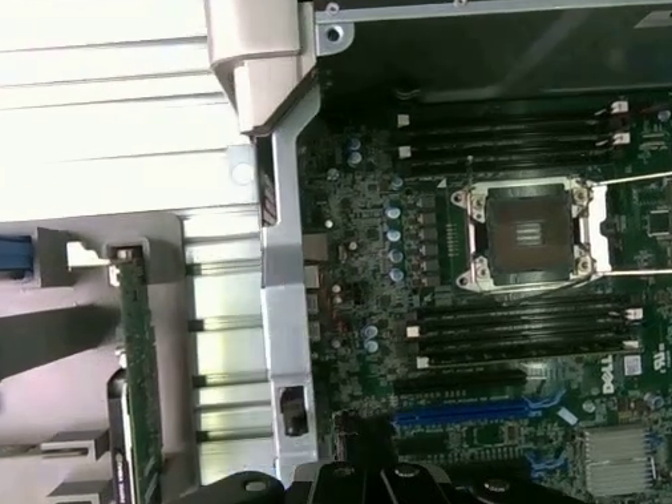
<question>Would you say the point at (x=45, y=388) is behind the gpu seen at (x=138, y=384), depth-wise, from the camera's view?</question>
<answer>Yes.</answer>
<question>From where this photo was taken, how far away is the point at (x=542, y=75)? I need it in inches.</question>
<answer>12.7</answer>
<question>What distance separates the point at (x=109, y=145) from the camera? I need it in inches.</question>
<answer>14.6</answer>
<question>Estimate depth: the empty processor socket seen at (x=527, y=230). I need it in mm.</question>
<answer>355</answer>
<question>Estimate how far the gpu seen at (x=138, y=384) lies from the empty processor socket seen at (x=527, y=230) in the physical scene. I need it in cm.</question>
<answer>26.7</answer>
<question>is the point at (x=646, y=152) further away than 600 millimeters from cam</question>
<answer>No.</answer>
